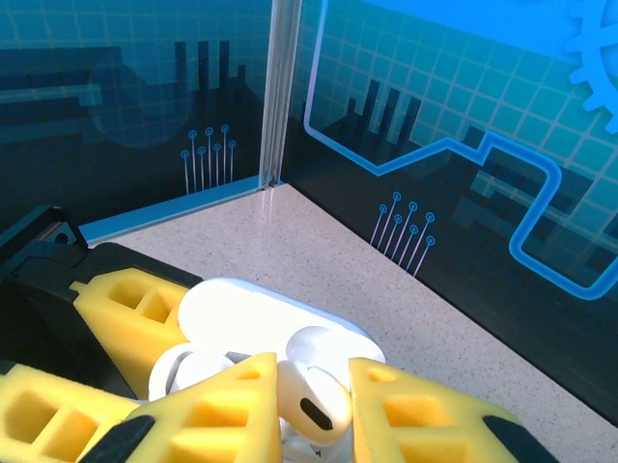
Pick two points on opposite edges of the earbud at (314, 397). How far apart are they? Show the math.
True size ≈ 1.7 cm
Opposite edges: (314, 367), (314, 444)
Size in pixels = 444 - 367 = 77 px
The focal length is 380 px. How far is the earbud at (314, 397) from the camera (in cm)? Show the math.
Distance from the camera = focal length × true size / size in pixels = 380 × 1.7 / 77 = 8.4 cm
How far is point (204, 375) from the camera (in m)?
0.10
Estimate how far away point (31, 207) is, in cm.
62.2
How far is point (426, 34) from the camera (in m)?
0.56
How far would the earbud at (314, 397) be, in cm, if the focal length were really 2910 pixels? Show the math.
Distance from the camera = focal length × true size / size in pixels = 2910 × 1.7 / 77 = 64.2 cm
